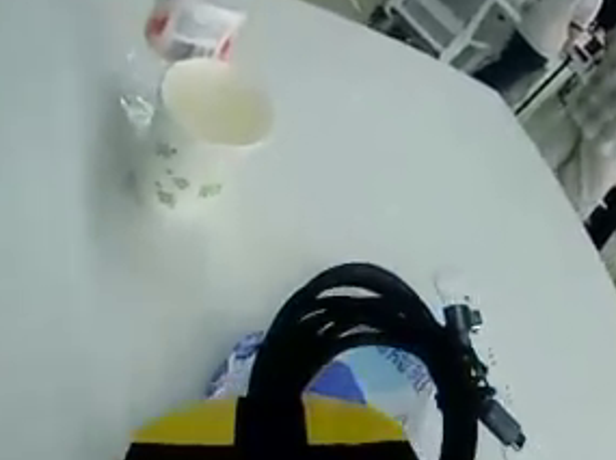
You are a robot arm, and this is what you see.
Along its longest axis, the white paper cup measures 91mm.
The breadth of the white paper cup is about 54mm.
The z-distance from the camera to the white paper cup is 238mm.
